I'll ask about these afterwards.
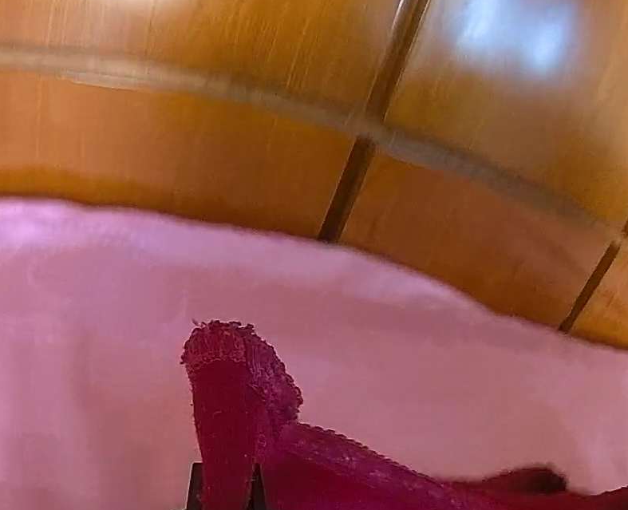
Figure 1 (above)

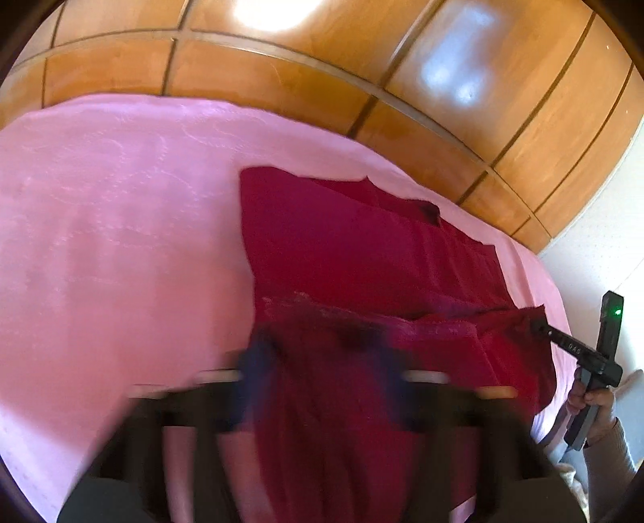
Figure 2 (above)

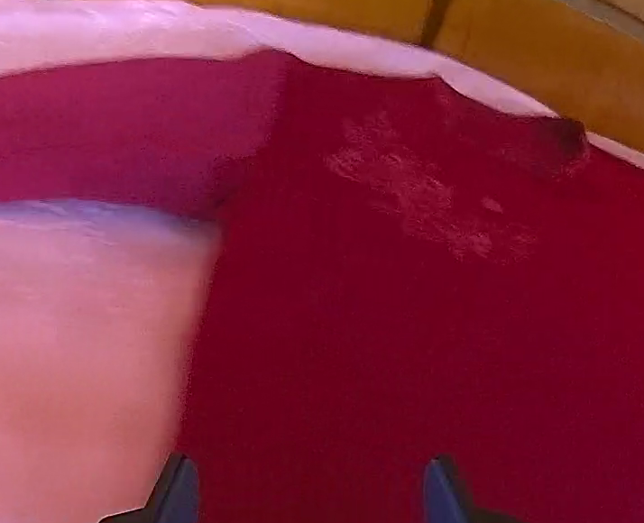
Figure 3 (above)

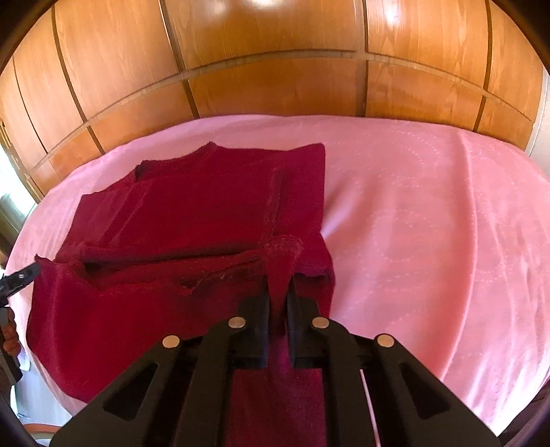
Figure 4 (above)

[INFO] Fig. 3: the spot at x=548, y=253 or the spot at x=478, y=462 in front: the spot at x=478, y=462
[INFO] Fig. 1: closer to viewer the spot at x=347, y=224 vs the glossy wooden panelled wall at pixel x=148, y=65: the glossy wooden panelled wall at pixel x=148, y=65
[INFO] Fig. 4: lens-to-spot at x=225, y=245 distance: 17.8 centimeters
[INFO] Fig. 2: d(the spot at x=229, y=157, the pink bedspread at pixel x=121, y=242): 16.2 centimeters
